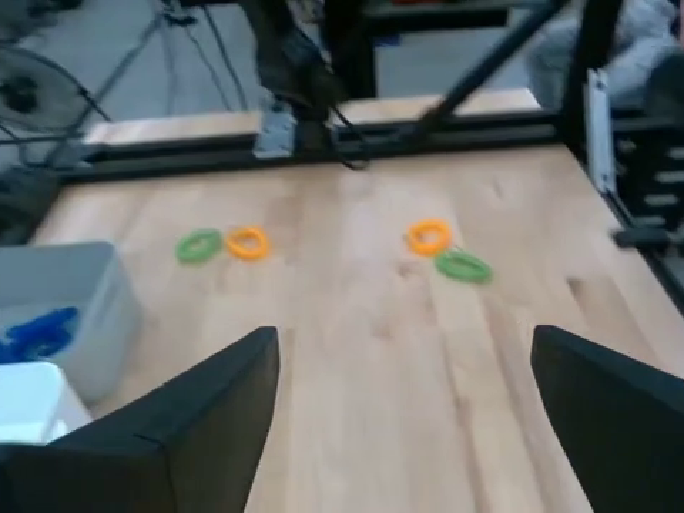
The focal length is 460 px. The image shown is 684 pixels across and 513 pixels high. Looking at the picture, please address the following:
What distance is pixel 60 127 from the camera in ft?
7.61

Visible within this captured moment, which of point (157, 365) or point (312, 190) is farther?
point (312, 190)

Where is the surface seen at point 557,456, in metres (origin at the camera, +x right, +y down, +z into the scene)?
(0.165, 0.153, 0.344)

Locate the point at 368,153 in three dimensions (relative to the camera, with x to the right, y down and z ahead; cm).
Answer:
(3.7, -14.4, 64.6)

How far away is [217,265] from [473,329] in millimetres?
288

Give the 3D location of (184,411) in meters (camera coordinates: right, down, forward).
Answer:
(-0.023, 0.022, 0.067)

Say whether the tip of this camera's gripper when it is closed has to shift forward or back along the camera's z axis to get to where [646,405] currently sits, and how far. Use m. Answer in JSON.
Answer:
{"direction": "back", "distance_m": 0.042}

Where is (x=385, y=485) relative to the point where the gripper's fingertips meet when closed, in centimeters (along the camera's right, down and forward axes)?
(1.9, 15.2, 23.4)

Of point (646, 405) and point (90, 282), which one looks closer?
point (646, 405)

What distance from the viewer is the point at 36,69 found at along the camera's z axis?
215.2cm

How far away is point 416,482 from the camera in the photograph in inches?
13.47

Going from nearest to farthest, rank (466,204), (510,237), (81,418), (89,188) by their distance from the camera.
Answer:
(81,418)
(510,237)
(466,204)
(89,188)

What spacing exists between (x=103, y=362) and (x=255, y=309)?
0.14 metres

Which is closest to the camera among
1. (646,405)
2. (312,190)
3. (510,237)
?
(646,405)

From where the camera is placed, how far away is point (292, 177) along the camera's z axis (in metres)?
0.64

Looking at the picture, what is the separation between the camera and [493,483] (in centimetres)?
33.5

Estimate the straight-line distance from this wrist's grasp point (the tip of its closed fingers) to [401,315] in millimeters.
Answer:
350

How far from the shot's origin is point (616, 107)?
65.1 centimetres

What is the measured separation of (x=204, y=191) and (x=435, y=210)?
31.0 centimetres

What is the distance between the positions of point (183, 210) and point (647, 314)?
54.1 cm

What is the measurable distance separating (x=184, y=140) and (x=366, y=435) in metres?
0.53

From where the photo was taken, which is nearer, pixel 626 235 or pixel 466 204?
pixel 626 235

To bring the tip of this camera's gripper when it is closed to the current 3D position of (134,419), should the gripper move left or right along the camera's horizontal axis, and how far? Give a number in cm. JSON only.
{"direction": "left", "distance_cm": 4.3}

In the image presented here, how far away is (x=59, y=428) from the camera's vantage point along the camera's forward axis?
13.12 inches

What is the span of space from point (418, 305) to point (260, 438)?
0.38m

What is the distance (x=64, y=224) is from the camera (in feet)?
1.99

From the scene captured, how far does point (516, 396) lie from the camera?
1.250 feet
